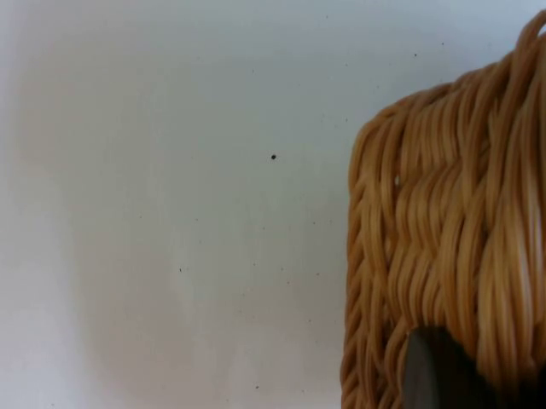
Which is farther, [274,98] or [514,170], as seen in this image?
[274,98]

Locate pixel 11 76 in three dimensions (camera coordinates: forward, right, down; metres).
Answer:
(0.211, -0.106, -0.055)

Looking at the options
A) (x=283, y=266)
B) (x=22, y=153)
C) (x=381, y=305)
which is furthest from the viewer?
(x=283, y=266)

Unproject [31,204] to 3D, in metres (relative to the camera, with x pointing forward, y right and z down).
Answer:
(0.212, -0.098, -0.004)

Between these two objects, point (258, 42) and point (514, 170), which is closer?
point (514, 170)

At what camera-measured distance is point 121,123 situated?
0.753 ft

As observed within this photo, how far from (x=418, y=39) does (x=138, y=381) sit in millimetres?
242

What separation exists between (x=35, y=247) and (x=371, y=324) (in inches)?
5.55

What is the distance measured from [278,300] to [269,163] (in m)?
0.069

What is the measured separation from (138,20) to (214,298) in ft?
0.430

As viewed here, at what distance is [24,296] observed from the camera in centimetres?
20.9

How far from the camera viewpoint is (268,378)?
0.255 metres

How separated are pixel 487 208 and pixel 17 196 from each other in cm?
18.0

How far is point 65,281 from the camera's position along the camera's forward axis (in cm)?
21.7

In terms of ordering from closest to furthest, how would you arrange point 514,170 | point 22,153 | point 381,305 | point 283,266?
point 514,170 → point 381,305 → point 22,153 → point 283,266

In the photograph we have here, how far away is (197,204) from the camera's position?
9.57 inches

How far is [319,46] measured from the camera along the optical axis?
0.279 meters

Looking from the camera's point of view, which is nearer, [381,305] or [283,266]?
[381,305]

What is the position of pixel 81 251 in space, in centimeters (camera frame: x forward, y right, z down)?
(22.0, -8.1, 1.6)

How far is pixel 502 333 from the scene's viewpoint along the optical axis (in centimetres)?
9.5

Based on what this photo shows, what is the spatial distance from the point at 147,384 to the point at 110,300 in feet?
0.133

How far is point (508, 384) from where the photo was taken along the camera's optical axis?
0.316 ft

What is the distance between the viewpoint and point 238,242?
25.1 centimetres
